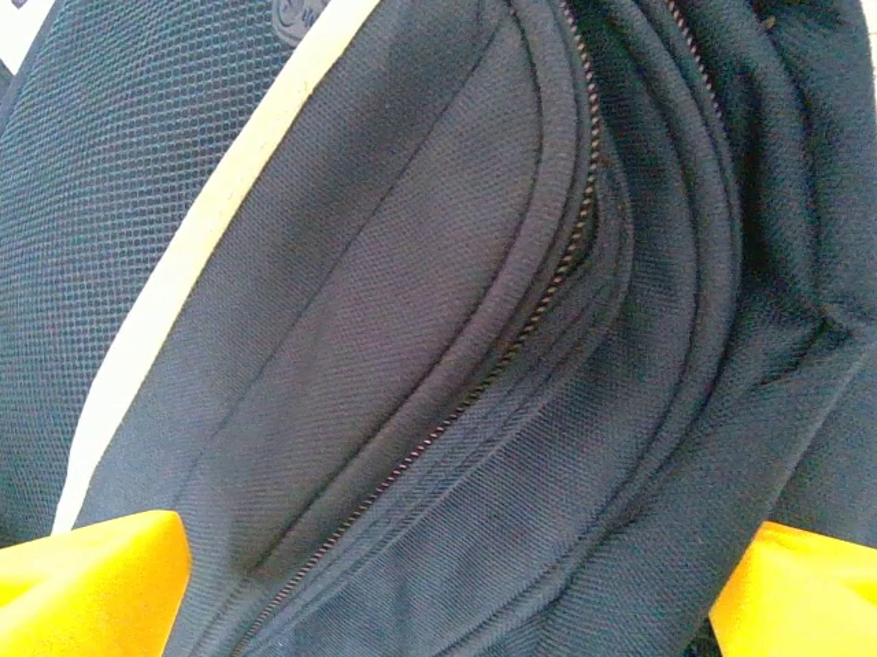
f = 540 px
Prompt: For a straight-on approach to the bag seen at (x=467, y=304), what lateral and vertical repositioning does the gripper need first? Answer in a sentence.
Response: Getting the TCP in line with the bag seen at (x=467, y=304) takes 0.4 cm right and 4.1 cm up.

Prompt: Please estimate how far the bag seen at (x=467, y=304) lies ahead of the gripper tips along its pointing axis. Answer in a sentence.
Response: In the gripper's forward direction, the gap from the tips to the bag seen at (x=467, y=304) measures 0.6 cm.

